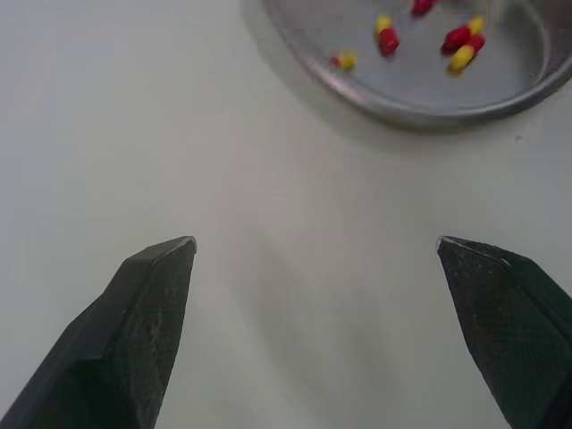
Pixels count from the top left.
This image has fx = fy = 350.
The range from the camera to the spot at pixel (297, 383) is 146 mm.
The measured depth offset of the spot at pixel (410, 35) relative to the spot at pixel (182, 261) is 97 mm.
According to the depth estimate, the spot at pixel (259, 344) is 152 mm from the camera.
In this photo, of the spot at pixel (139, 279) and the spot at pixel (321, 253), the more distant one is the spot at pixel (321, 253).
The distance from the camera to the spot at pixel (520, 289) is 68 mm.
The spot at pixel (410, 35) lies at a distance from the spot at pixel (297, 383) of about 184 mm.
